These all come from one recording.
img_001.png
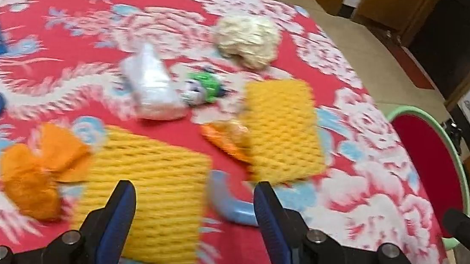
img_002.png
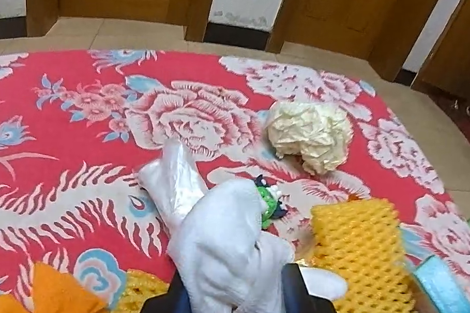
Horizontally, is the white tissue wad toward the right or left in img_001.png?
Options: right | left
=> left
